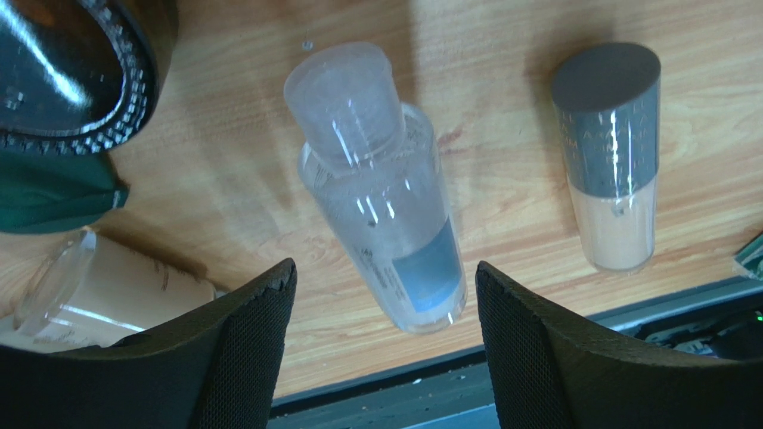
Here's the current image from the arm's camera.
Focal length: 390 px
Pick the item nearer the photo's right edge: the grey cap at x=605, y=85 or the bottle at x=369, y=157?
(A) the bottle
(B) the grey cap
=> B
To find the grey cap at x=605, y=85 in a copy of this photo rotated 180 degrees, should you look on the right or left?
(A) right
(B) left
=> B
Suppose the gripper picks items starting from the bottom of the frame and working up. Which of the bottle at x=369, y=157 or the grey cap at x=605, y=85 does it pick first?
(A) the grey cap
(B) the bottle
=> B
